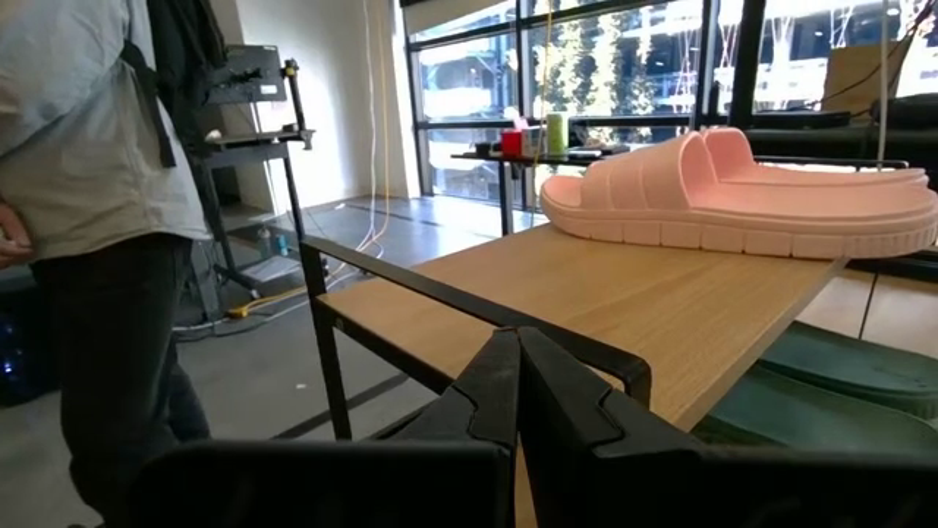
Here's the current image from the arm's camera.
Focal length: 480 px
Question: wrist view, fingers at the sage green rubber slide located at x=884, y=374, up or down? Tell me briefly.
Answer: Down from the camera's view.

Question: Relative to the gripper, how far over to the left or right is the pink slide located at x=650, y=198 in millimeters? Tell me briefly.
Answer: About 98 mm to the right.

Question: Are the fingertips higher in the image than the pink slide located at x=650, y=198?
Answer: No.

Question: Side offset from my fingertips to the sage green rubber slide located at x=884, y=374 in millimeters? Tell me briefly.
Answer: Probably 301 mm to the right.

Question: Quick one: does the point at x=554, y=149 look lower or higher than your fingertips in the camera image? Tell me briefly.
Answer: The point at x=554, y=149 is higher in the camera image.

